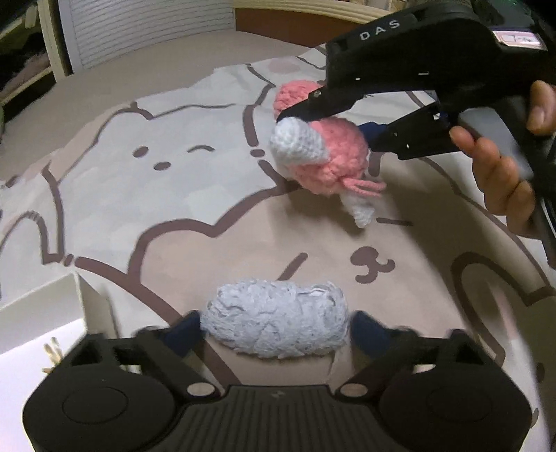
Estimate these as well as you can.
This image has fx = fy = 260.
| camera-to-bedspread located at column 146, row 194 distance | 211 mm |
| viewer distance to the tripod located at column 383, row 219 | no tripod visible |
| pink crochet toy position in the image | column 333, row 156 |
